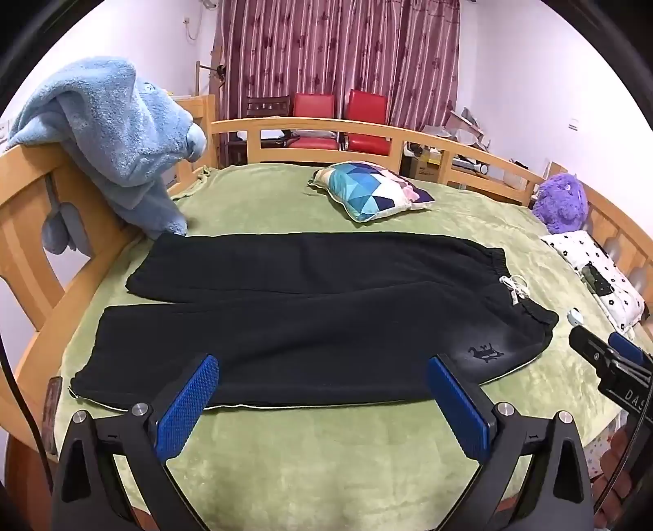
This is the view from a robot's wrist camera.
Measure point <149, 290> to point <302, 152>, straight line. Measure in cm. Format: JSON
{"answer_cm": 88.5}
the depth at point <149, 290>? Measure in cm. Format: JSON
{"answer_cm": 41.7}
State how much farther from the camera point <302, 152> is than point <403, 300>. Measure in cm. Format: JSON
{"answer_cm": 59.1}
